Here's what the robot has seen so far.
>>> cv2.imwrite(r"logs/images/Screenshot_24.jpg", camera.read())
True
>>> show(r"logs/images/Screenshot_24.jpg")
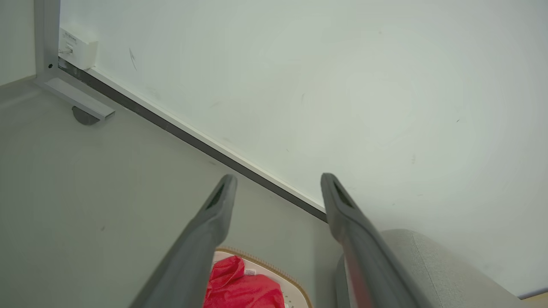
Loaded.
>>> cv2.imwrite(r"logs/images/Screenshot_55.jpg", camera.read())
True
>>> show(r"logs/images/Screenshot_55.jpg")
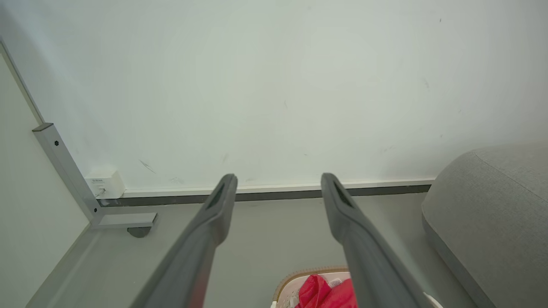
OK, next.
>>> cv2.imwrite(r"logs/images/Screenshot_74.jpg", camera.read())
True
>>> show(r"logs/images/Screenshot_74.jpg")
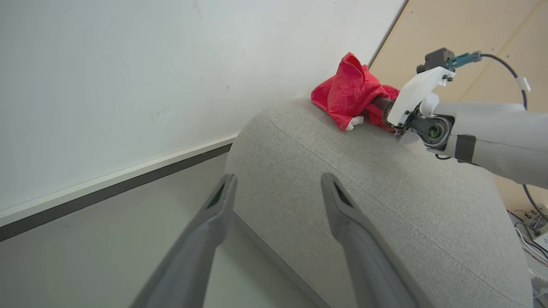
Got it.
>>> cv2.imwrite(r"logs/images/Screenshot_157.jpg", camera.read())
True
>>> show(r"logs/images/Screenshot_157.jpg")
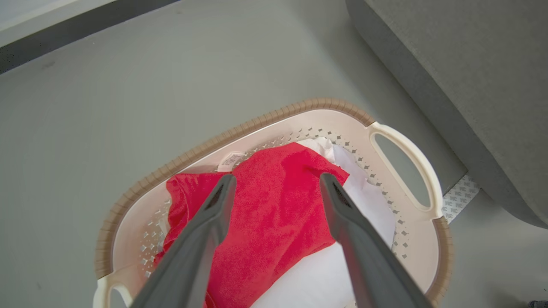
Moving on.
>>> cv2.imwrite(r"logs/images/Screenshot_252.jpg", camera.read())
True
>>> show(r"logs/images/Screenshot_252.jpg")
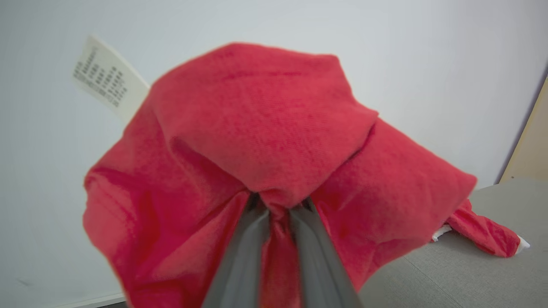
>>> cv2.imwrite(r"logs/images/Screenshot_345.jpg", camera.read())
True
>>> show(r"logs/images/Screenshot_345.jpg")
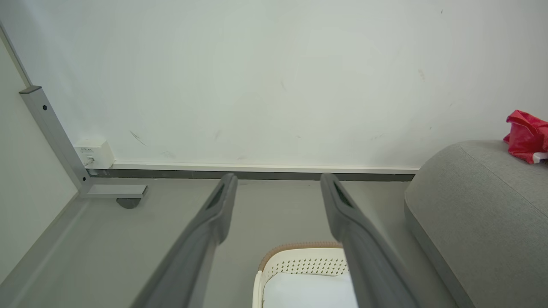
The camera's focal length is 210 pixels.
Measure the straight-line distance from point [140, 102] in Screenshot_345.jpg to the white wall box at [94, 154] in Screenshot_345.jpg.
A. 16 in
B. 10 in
B
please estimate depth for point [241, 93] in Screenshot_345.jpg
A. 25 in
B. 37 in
A
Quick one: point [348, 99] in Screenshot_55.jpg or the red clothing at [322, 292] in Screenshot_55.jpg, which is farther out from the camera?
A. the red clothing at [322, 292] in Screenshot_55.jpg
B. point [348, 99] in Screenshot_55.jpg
B
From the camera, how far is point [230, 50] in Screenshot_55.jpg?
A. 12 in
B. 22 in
B
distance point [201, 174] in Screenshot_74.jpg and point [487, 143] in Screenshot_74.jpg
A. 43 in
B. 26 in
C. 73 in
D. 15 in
B
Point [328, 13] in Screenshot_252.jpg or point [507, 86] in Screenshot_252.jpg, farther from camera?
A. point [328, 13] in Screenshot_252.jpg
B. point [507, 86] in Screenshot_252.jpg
B
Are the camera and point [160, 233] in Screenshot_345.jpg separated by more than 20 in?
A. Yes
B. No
A
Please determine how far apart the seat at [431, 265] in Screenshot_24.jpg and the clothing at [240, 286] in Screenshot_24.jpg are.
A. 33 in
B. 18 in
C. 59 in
B
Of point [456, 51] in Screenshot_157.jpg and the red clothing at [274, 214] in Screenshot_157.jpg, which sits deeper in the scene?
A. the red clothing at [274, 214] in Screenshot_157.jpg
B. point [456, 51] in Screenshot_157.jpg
B
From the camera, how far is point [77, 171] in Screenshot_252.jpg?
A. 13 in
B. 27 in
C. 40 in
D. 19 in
D
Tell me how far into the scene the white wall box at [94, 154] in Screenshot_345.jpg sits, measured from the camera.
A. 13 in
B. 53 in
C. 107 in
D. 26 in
D
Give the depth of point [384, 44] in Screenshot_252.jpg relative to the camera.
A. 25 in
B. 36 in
A
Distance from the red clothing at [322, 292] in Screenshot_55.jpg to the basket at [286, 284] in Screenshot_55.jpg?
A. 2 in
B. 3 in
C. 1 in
B
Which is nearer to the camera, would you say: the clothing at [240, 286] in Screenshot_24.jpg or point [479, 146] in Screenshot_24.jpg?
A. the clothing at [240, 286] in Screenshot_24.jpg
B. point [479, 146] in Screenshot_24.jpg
A
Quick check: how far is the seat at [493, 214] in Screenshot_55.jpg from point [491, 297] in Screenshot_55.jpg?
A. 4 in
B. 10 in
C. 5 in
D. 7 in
D
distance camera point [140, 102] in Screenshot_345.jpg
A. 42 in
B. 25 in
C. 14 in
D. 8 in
B
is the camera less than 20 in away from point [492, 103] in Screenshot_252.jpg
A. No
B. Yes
A
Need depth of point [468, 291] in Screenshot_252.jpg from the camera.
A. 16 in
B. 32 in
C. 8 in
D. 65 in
A
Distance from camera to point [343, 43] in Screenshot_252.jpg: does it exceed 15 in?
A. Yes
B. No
A
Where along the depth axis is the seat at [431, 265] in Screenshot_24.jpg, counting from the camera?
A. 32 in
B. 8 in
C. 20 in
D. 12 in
C
